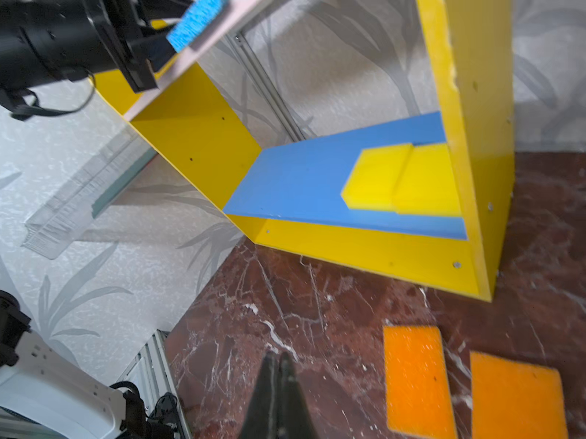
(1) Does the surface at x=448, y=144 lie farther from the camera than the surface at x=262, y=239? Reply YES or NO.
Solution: NO
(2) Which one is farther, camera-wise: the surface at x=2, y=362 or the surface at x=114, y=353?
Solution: The surface at x=114, y=353
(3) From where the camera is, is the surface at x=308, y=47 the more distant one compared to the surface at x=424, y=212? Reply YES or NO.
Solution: YES
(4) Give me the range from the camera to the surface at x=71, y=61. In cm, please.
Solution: 21cm
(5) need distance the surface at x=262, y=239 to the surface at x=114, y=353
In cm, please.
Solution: 51cm
